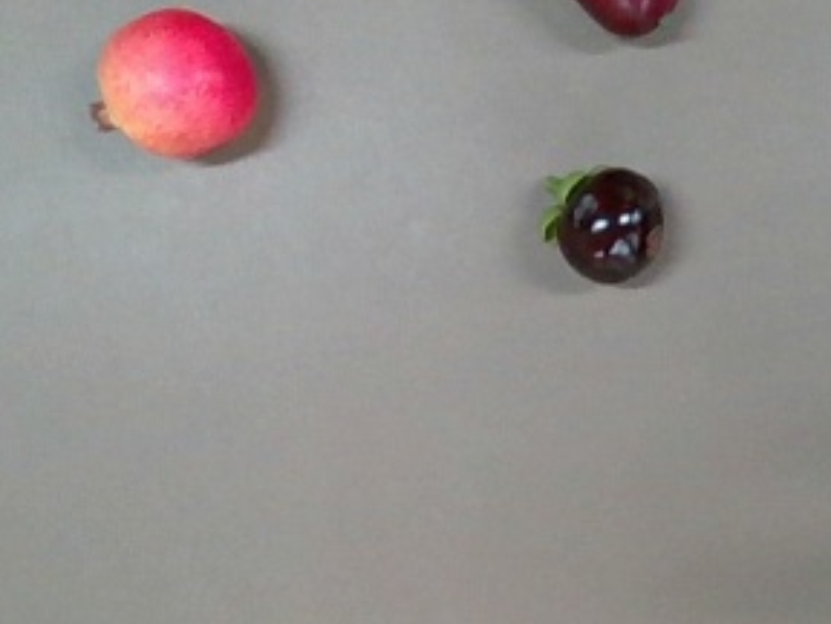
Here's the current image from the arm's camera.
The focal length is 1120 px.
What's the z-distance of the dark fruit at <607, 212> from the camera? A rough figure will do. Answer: It's 0.58 meters away.
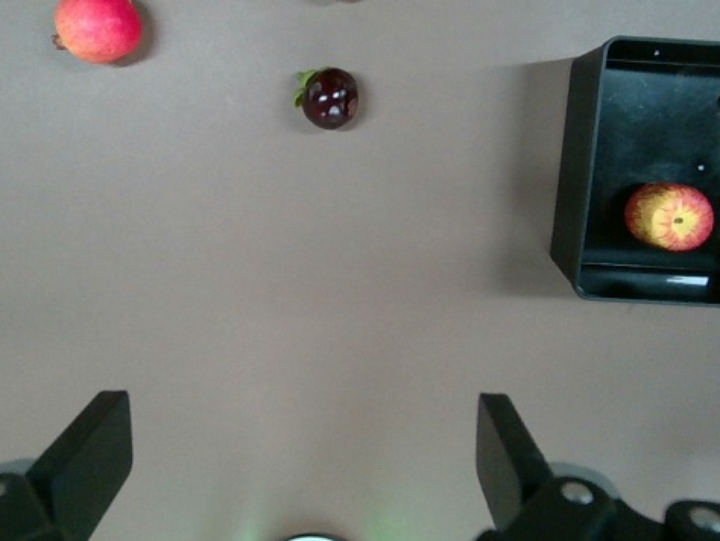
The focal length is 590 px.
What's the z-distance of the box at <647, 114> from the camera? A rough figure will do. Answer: It's 0.62 meters away.
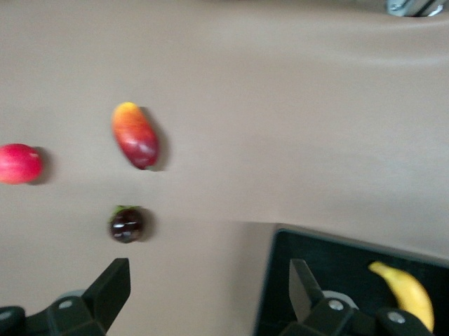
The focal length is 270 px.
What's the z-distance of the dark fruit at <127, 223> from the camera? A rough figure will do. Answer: It's 0.45 meters away.
